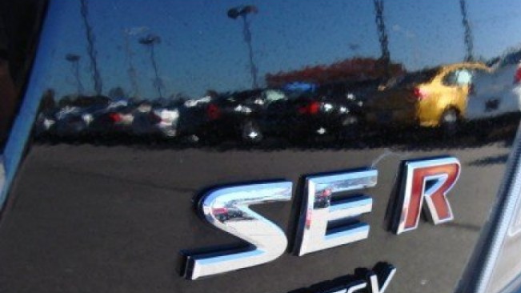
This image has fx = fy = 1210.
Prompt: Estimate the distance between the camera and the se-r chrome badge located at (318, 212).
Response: The camera is 64.6 centimeters from the se-r chrome badge located at (318, 212).

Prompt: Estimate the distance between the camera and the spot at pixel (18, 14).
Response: The camera is 55.1 centimeters from the spot at pixel (18, 14).

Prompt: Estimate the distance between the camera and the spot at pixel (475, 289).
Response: The camera is 78.9 centimeters from the spot at pixel (475, 289).

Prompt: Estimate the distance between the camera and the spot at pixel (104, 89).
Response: The camera is 57.2 centimeters from the spot at pixel (104, 89).

